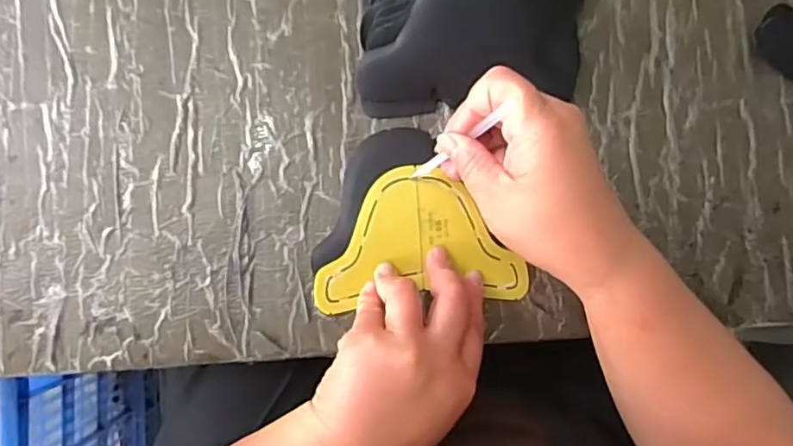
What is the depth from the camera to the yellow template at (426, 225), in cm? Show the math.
Edge pixels: (312, 287), (528, 269)
True span across the line of sight: about 14.2 cm
Span in the image = sqrt((528 - 312)^2 + (287 - 269)^2) = 217 px
Focal length: about 570 px
Depth = focal length * true span / span in the image = 570 * 14.2 / 217 = 37.3 cm
